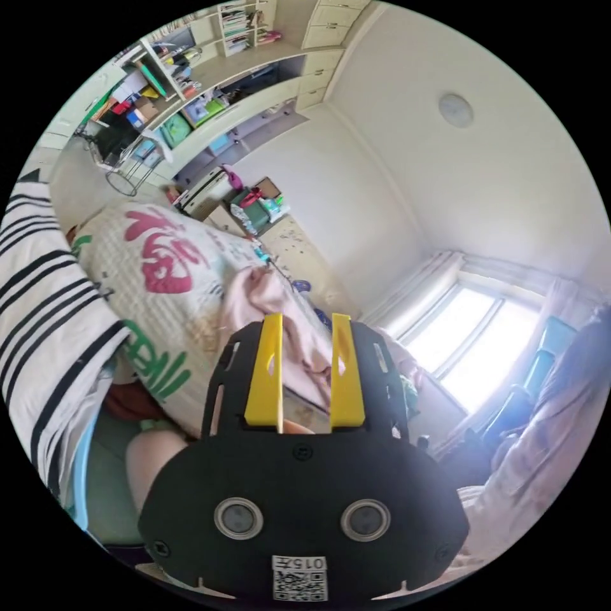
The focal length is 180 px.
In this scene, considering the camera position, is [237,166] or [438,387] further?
[237,166]

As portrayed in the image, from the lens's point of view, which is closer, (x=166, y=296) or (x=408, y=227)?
(x=166, y=296)

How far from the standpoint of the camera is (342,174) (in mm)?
2455

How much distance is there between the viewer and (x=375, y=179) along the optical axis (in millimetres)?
2555

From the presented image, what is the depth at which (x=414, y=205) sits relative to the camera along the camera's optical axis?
105.75 inches

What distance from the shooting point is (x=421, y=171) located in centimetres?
195.9

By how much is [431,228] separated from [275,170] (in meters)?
2.971

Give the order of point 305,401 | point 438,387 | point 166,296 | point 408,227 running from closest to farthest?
1. point 166,296
2. point 305,401
3. point 438,387
4. point 408,227

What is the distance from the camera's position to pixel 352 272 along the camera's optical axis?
313.8 cm

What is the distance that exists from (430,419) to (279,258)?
2.703 m

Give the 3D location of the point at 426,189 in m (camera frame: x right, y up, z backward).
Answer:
(1.992, 2.057, -2.178)

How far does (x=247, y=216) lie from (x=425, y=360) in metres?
3.128

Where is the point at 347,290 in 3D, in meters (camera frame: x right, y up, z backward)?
(0.734, 0.399, -3.233)

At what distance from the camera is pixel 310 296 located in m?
2.987

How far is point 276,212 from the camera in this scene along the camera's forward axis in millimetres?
2403

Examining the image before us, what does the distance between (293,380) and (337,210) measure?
3020mm

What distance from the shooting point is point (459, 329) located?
6.503 ft

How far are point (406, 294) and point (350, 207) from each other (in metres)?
1.748

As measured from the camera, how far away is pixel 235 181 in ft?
6.424

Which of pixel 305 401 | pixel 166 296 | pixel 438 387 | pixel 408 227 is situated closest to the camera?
pixel 166 296

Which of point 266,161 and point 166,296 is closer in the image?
point 166,296

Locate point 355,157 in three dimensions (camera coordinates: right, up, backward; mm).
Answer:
(834, 2675, -2344)

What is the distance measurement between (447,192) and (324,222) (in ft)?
6.877
